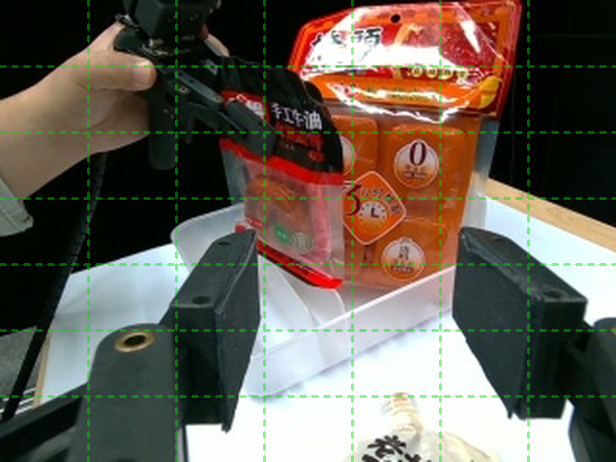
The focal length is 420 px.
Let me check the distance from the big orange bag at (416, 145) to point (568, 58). ~135.7 cm
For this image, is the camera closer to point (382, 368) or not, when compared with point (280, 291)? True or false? true
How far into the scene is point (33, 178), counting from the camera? ~34.1 cm
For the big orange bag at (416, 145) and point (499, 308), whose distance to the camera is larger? the big orange bag at (416, 145)
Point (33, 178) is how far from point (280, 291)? ~22.7 cm
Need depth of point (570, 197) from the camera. ~151.4 cm
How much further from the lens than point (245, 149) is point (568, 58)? ~103.5 cm
